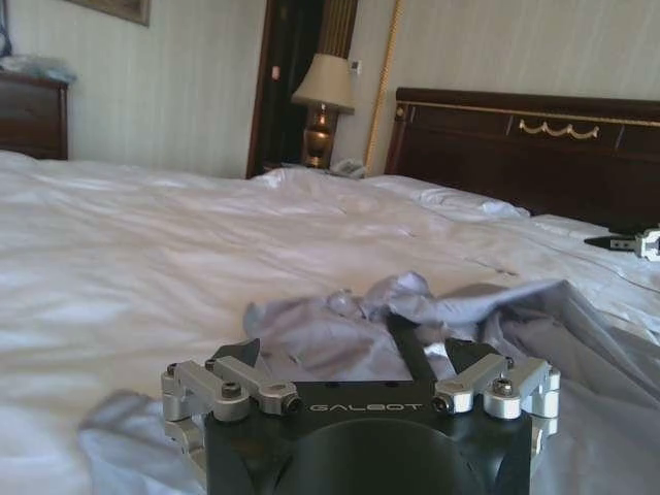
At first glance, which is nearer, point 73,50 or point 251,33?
point 73,50

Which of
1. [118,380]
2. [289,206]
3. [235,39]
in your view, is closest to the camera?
[118,380]

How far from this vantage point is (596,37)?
1763mm

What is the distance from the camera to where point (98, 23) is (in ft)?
9.389

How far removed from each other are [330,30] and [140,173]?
2178mm

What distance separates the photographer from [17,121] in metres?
2.359

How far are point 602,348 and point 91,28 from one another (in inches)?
139.17

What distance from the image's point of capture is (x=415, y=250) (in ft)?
3.303

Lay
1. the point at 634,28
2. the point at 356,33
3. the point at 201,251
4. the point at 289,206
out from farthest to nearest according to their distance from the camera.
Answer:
the point at 356,33 > the point at 634,28 > the point at 289,206 > the point at 201,251

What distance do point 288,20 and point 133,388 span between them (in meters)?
3.934

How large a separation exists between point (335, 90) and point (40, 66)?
1.759 meters

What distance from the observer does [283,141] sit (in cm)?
397.1

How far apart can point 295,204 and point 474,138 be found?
1.272 m

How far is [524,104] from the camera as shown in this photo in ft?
6.408

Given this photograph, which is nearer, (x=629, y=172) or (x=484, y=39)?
(x=629, y=172)

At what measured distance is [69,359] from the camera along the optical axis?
0.379 meters

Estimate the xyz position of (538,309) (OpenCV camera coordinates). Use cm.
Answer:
(32.8, 9.1, 64.1)

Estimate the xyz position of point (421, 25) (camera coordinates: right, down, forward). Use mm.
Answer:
(537, -1361, 2416)

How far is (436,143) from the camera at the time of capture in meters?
2.332

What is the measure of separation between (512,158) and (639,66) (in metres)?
0.594

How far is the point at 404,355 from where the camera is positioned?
486 millimetres

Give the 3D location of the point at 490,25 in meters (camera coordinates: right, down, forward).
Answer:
(0.829, -1.187, 2.104)

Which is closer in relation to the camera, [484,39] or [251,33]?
[484,39]
